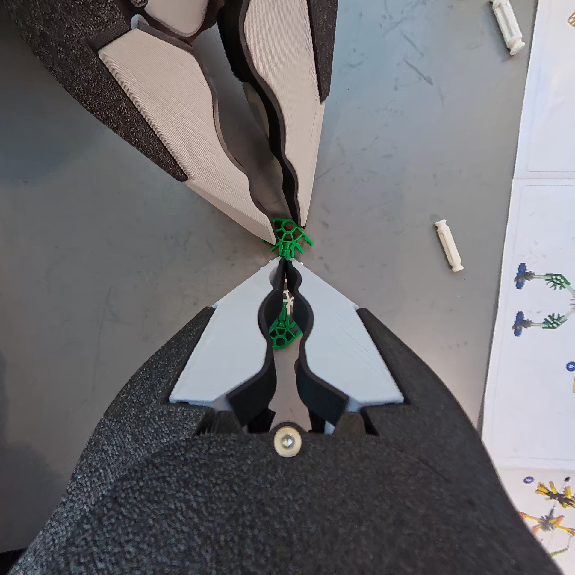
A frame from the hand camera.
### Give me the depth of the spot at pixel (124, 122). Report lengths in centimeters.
7.9 cm from the camera.

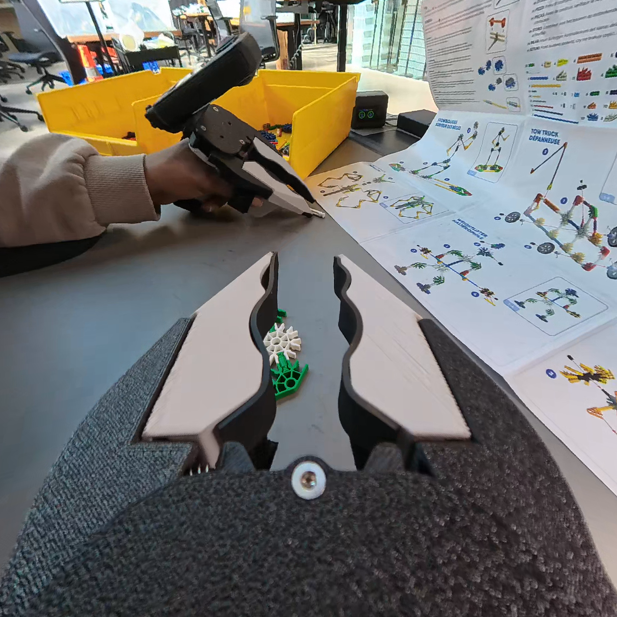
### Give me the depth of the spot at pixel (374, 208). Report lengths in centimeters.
37.9 cm from the camera.

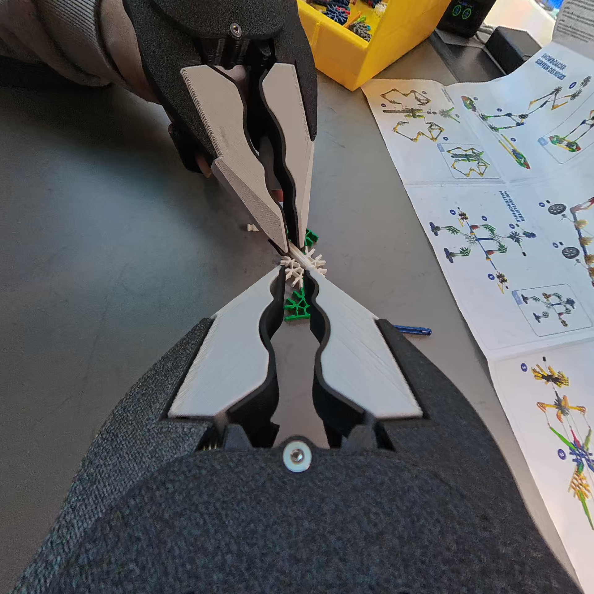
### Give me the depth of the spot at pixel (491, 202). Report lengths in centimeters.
28.1 cm from the camera.

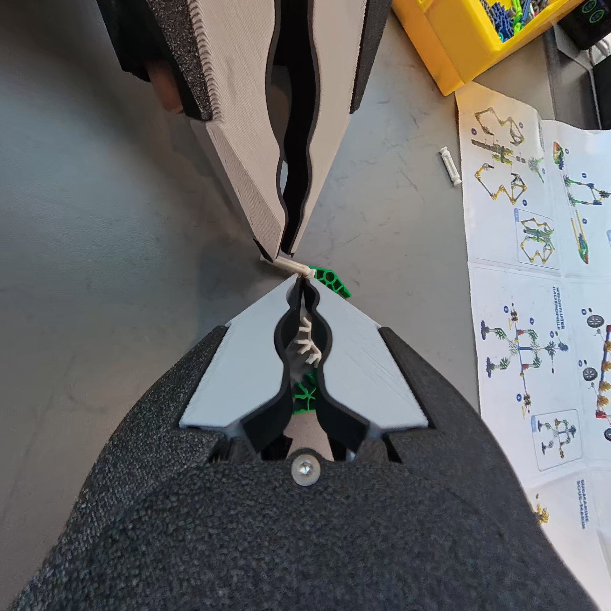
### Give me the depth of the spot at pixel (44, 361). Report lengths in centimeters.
11.0 cm from the camera.

